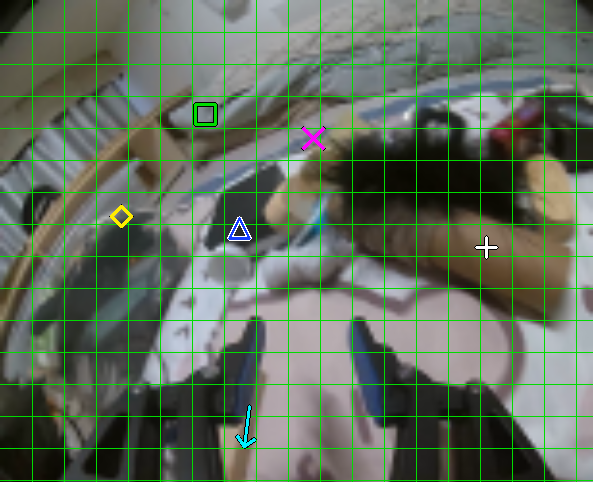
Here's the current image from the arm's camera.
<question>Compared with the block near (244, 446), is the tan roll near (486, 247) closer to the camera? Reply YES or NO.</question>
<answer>YES</answer>
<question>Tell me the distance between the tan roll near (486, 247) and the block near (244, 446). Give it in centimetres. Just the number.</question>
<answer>22</answer>
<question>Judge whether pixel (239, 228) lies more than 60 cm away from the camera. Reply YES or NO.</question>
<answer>NO</answer>
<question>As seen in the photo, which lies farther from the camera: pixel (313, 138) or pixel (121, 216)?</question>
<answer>pixel (313, 138)</answer>
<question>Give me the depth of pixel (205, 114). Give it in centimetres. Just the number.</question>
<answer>69</answer>
